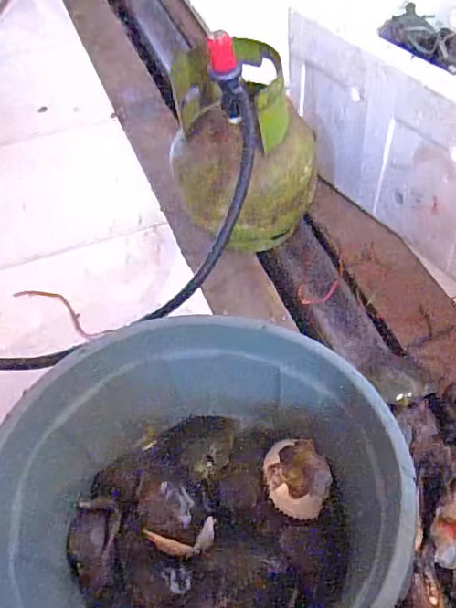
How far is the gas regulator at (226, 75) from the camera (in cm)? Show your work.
Opposite edges: (213, 32), (239, 121)
Actual span ≈ 14.1 cm
Apparent span = √((239 - 213)² + (121 - 32)²) = 93 px
Focal length ≈ 520 px
Depth = focal length × actual span / apparent span = 520 × 14.1 / 93 = 78.8 cm
